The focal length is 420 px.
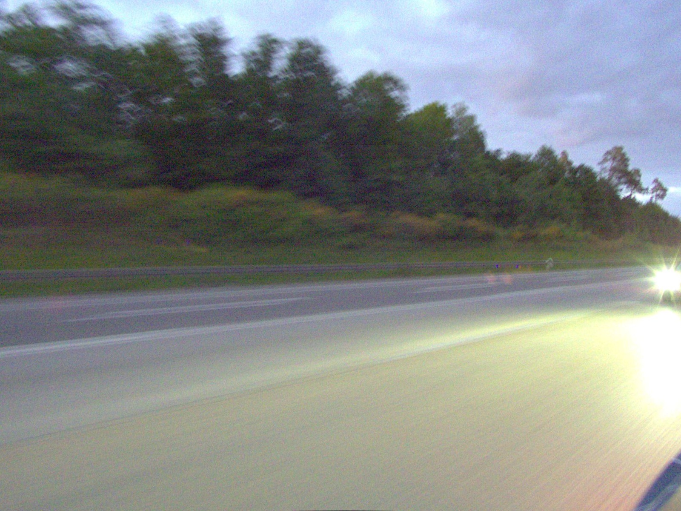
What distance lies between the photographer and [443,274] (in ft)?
94.5

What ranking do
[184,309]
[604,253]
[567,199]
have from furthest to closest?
[567,199] > [604,253] > [184,309]

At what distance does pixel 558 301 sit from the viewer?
42.7ft

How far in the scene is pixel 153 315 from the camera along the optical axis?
1033 centimetres

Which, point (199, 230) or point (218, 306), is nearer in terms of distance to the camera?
point (218, 306)

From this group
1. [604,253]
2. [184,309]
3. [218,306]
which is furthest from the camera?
[604,253]

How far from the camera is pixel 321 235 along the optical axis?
30086 millimetres

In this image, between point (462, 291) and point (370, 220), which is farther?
point (370, 220)

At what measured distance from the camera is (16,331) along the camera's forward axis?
8158 millimetres

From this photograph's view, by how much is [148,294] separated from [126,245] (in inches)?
266

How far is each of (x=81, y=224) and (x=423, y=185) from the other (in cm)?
3760

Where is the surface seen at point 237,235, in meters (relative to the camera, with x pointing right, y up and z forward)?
(-6.22, 1.15, 25.56)

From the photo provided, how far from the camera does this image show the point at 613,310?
35.7 ft

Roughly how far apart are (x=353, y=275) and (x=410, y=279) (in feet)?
10.7

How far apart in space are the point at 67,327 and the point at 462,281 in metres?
18.7

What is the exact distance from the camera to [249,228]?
89.9 ft

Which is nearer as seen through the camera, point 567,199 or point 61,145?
point 61,145

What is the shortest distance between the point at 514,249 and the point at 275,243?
29555 millimetres

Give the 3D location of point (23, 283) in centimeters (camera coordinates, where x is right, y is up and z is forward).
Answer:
(-1186, -101, 1600)

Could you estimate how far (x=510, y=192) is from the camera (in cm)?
6190

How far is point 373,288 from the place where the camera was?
18520 mm

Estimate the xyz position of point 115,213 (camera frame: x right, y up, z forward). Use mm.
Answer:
(-11557, 2062, 21896)

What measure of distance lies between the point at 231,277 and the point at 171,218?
19.0ft
